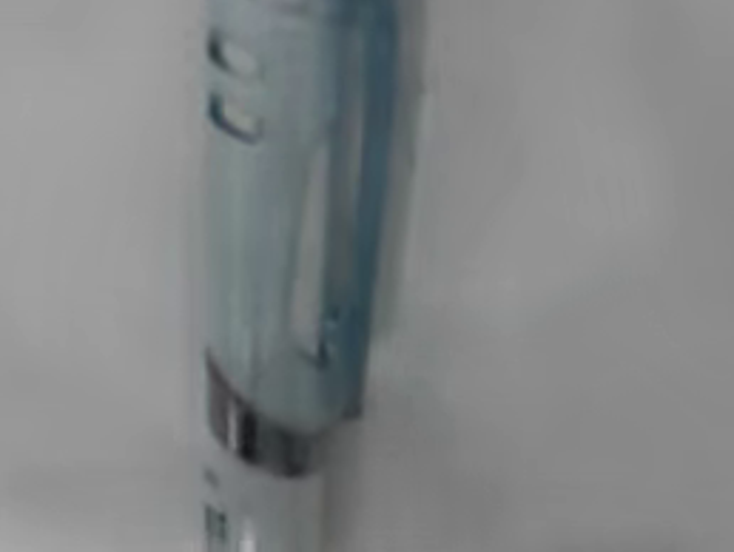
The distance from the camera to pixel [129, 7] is 11.8 cm.
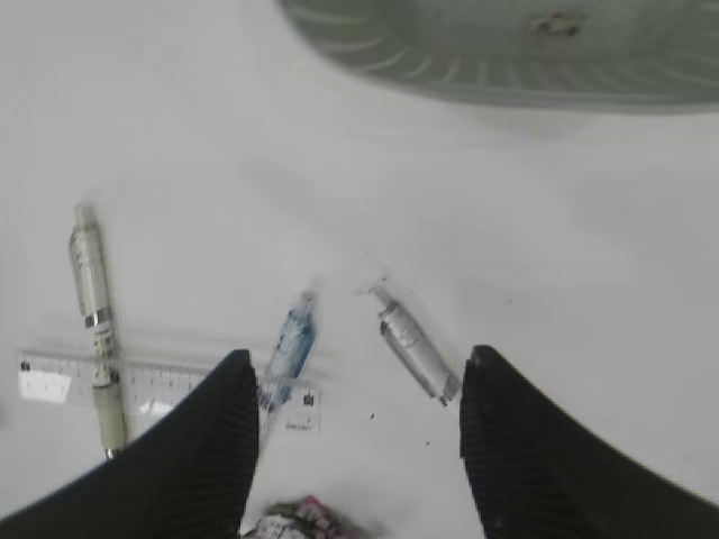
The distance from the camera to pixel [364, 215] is 24.5 cm.
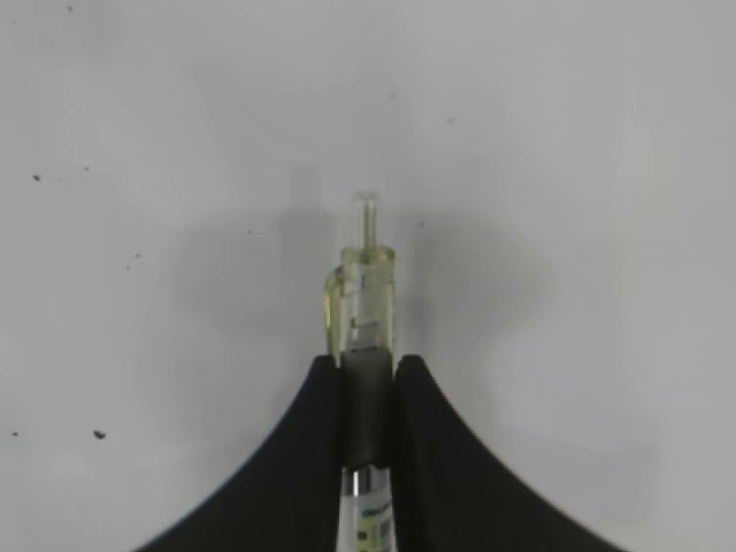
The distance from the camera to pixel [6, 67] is 11.9 cm.
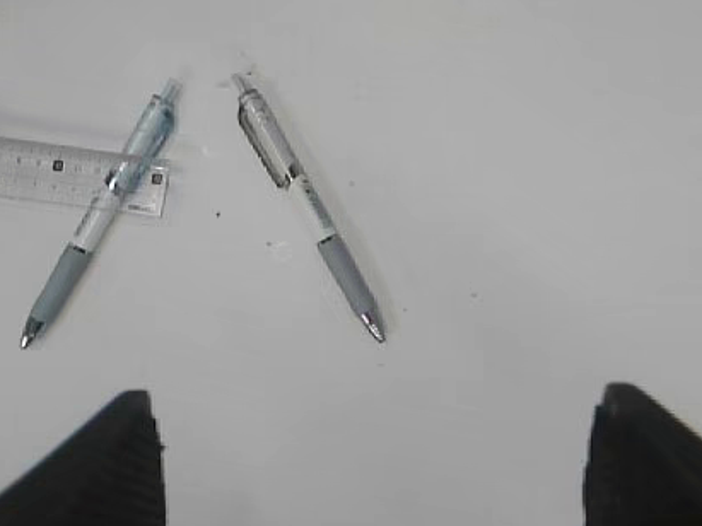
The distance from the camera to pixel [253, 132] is 41.0 cm.
